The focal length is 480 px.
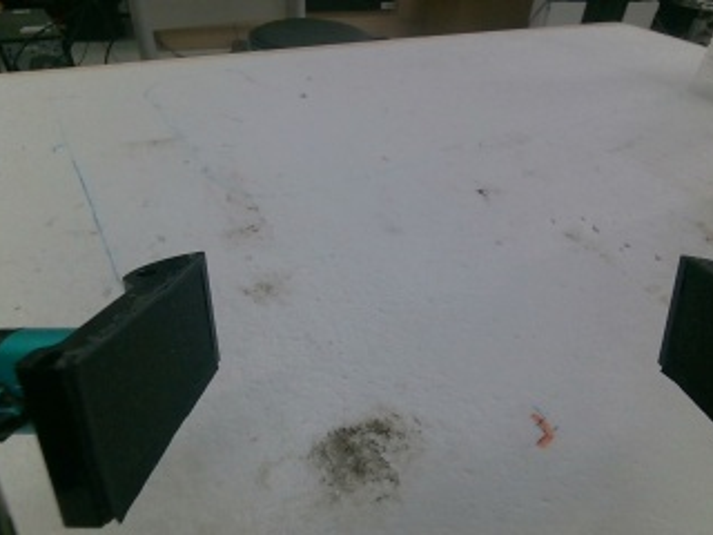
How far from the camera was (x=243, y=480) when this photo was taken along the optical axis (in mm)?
126

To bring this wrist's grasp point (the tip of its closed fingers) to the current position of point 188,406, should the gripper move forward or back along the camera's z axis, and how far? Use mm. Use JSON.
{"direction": "back", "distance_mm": 25}

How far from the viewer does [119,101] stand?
0.31 m

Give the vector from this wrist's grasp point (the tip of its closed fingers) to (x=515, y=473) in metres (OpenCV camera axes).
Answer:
(0.025, 0.050, 0.018)

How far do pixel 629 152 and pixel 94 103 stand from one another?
340 millimetres

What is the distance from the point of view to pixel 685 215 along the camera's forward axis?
0.24m

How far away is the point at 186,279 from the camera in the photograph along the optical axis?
8.7 centimetres

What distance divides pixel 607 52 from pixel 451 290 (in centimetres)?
47.5

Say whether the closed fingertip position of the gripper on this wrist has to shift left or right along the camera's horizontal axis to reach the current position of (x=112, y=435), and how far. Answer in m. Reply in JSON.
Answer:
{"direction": "left", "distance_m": 0.051}

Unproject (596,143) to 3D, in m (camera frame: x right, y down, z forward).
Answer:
(0.160, -0.083, 0.310)

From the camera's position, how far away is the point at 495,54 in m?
0.47

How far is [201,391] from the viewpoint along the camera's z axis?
92mm

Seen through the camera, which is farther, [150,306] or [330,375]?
[330,375]

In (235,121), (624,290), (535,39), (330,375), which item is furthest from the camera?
(535,39)

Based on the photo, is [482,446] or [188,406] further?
[482,446]

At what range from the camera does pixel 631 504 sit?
0.404ft

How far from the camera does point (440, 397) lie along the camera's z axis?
0.15 meters

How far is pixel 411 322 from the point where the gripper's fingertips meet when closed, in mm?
64

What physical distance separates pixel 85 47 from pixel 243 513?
7.768ft

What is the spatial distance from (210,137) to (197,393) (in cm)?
21.9

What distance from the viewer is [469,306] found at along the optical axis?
181mm

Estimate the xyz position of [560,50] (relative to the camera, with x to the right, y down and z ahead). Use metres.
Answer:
(0.220, -0.234, 0.502)

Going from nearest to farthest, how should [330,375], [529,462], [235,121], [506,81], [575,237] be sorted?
[529,462]
[330,375]
[575,237]
[235,121]
[506,81]

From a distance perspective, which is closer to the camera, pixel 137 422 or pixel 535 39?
pixel 137 422

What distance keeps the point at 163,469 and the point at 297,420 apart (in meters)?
0.04

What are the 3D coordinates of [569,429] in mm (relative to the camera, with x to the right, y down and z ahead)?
(64, 49, 141)

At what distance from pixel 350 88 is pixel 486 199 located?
0.546ft
